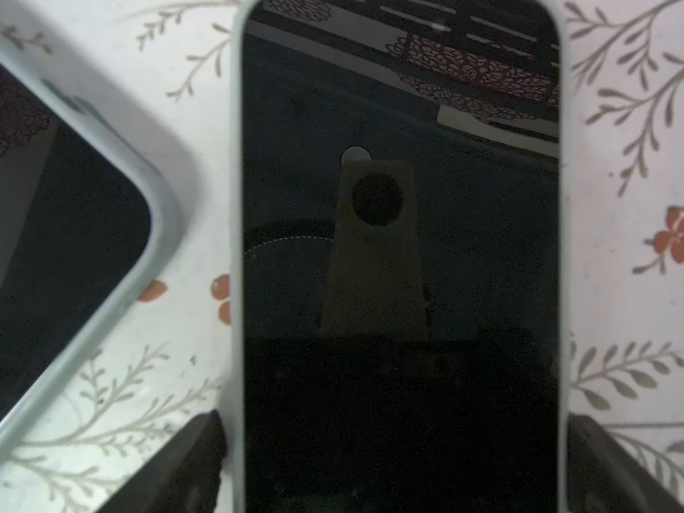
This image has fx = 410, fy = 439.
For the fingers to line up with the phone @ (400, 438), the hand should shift 0.1 cm right.
